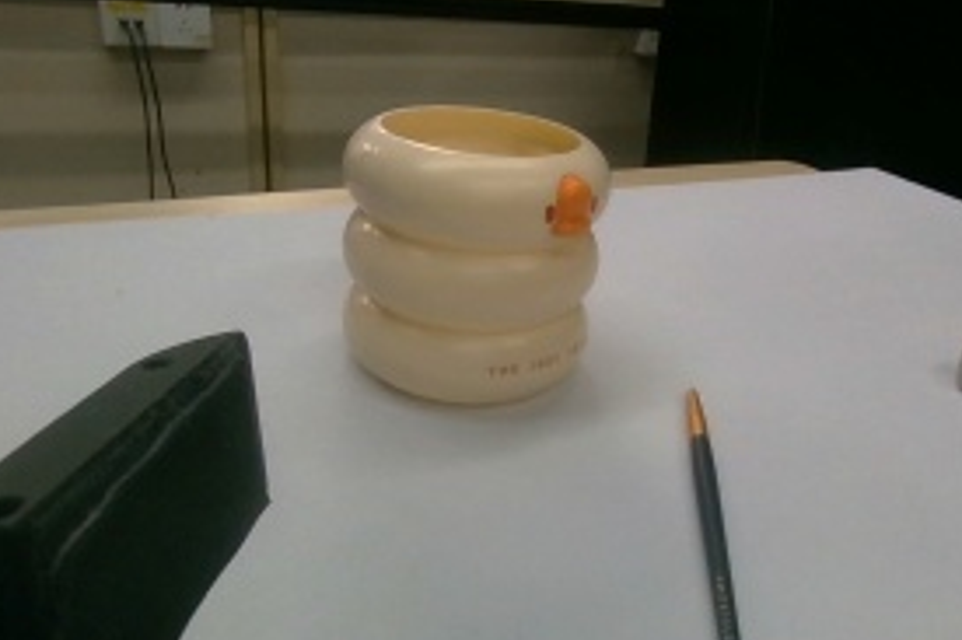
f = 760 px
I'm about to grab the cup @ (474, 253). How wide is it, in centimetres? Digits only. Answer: 9.6
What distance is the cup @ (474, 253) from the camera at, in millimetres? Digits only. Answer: 269
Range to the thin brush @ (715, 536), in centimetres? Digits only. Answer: 24.2
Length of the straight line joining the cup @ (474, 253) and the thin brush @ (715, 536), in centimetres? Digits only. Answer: 12.5
